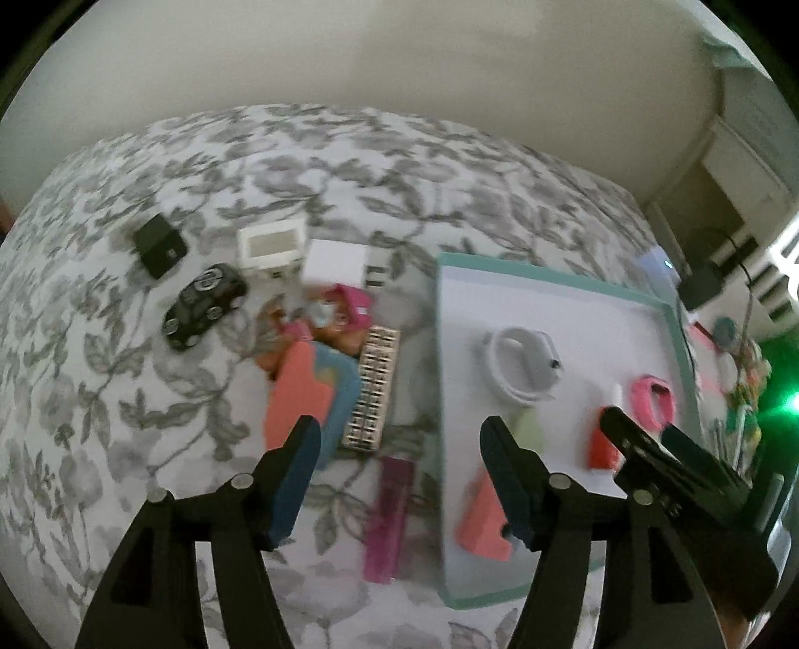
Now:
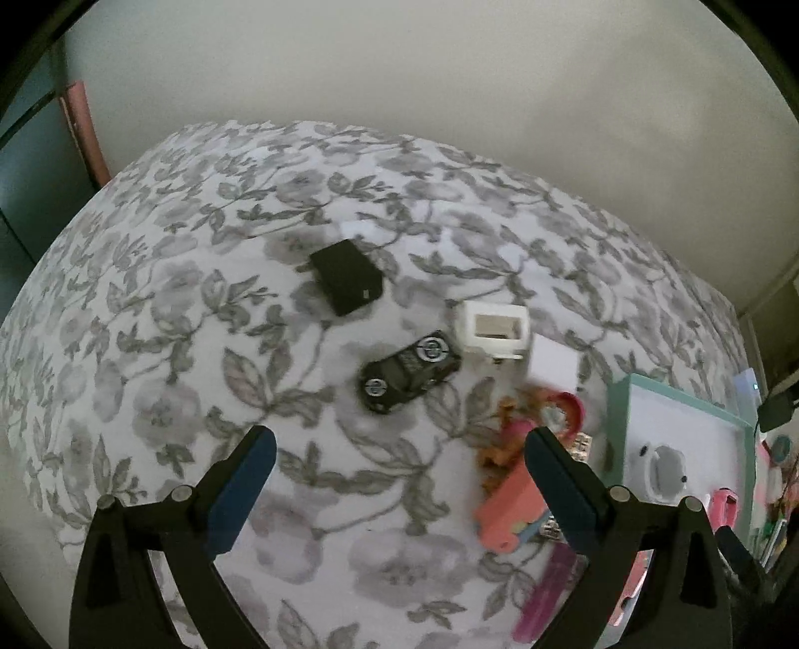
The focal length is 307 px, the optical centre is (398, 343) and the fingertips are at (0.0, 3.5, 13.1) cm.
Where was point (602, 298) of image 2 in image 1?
[421, 193]
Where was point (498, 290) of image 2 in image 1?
[293, 214]
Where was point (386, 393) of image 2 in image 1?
[178, 329]
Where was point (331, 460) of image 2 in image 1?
[152, 401]
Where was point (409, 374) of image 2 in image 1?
[189, 306]
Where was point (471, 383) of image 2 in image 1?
[260, 304]
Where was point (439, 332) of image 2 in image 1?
[219, 264]
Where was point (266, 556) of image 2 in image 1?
[125, 502]
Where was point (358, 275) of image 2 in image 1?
[162, 239]
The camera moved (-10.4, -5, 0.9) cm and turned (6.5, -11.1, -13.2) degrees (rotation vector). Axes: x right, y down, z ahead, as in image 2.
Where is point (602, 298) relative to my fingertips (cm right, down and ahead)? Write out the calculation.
In image 1: (421, 193)
Lens distortion: too large to triangulate
Depth by eye ≈ 25.9 cm
Right of the camera ≈ 20.8 cm
Down from the camera ≈ -4.6 cm
Offset = (right, down, depth) − fingertips = (20.8, -4.6, 25.9) − (0.0, 3.5, 13.1) = (20.8, -8.1, 12.8) cm
Between the fingers? no
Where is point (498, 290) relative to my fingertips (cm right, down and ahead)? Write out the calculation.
In image 1: (293, 214)
Lens distortion: too large to triangulate
Depth by eye ≈ 25.6 cm
Right of the camera ≈ 8.8 cm
Down from the camera ≈ -4.6 cm
Offset = (right, down, depth) − fingertips = (8.8, -4.6, 25.6) − (0.0, 3.5, 13.1) = (8.8, -8.1, 12.5) cm
Between the fingers? no
